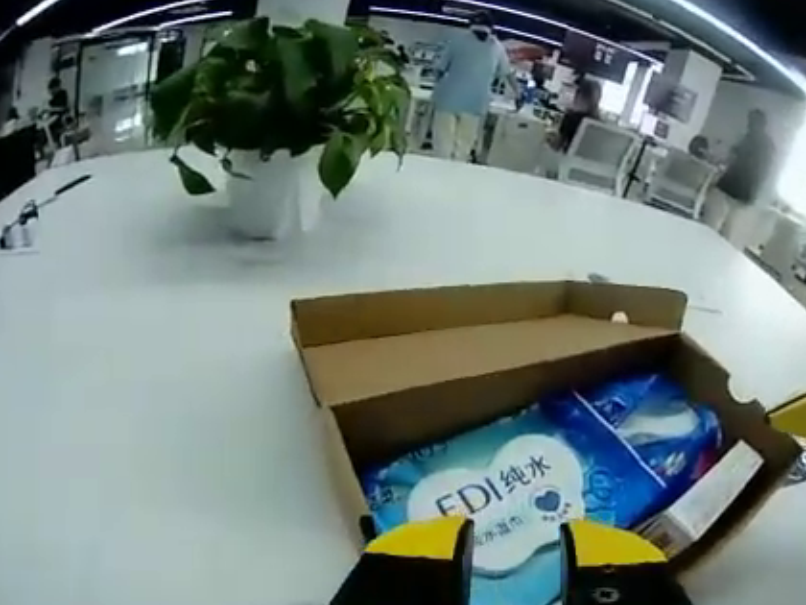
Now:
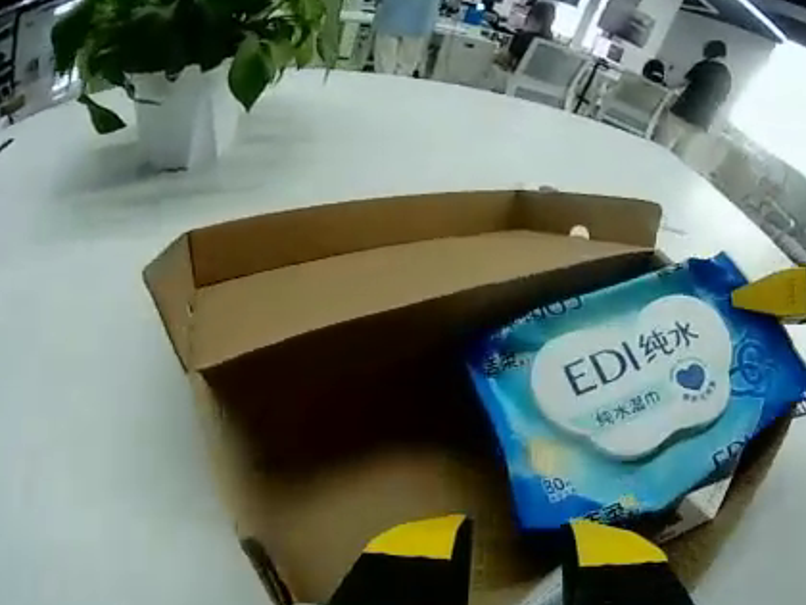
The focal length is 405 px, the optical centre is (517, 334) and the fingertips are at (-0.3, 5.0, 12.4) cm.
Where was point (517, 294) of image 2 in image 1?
[566, 370]
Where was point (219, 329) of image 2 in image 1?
[333, 379]
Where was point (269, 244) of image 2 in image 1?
[363, 317]
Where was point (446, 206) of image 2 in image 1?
[507, 294]
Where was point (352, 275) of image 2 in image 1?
[432, 348]
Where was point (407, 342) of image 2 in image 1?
[482, 402]
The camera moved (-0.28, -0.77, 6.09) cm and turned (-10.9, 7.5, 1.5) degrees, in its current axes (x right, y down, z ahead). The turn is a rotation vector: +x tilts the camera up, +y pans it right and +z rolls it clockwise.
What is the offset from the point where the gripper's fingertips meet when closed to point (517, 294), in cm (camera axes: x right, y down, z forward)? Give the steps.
Match in image 1: (566, 370)
Lens distortion: small
Without the rotation = (566, 370) rotated by (10.9, -7.5, -1.5) degrees = (513, 292)
Disparity in x = 513 - 517 = -4 px, too small to triangulate
Estimated depth ≈ 21.0 cm
Right of the camera = (x - centre x) * depth / focal length = (517 - 517) * 21.0 / 405 = 0.0 cm
Down from the camera = (y - centre y) * depth / focal length = (294 - 334) * 21.0 / 405 = -2.1 cm
Offset = (right, down, depth) - fingertips = (0.0, -2.1, 21.0) - (-0.3, 5.0, 12.4) = (0.3, -7.1, 8.6) cm
Is that point where the fingertips would close? no
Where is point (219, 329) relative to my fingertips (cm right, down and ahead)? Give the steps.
Match in image 1: (333, 379)
Lens distortion: too large to triangulate
Estimated depth ≈ 13.9 cm
Right of the camera ≈ -12.7 cm
Down from the camera ≈ -0.2 cm
Offset = (right, down, depth) - fingertips = (-12.7, -0.2, 13.9) - (-0.3, 5.0, 12.4) = (-12.4, -5.2, 1.5) cm
Is that point where the fingertips would close? no
